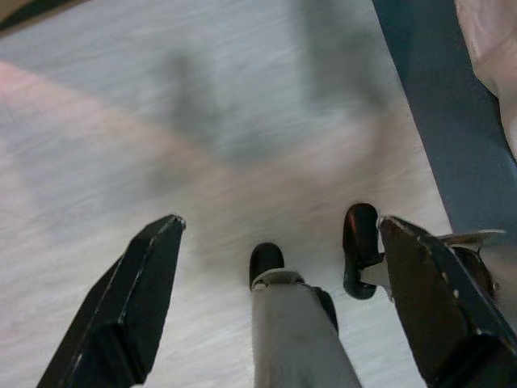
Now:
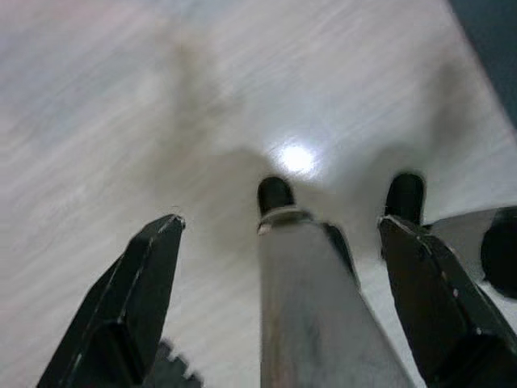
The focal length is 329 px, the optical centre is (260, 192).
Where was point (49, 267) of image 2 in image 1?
[30, 358]
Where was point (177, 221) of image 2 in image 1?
on the gripper
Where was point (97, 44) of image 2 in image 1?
[141, 147]
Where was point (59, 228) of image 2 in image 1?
[53, 317]
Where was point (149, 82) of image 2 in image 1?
[182, 195]
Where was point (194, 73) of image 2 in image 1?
[226, 196]
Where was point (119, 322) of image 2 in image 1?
on the gripper
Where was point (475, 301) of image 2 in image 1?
on the gripper
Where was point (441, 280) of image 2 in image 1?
on the gripper
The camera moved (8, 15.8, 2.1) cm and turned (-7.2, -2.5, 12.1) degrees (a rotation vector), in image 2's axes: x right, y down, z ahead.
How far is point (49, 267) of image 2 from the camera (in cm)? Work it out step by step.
In image 1: (30, 358)
Lens distortion: small
With the camera's turn undone = (30, 358) rotated by (7.2, 2.5, -12.1) degrees = (95, 344)
Disparity in y = 344 - 267 = 77 px
Pixels from centre = 344 - 192 = 152 px
Depth = (focal length × move down - pixels from centre × move ahead) / disparity = (329 × 15.8 - 152 × 2.1) / 77 = (5198.2 - 319.2) / 77 = 4879 / 77 = 63.4 cm
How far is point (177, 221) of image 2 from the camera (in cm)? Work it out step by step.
In image 1: it moves with the camera, so can't triangulate
Depth ≈ 10.9 cm
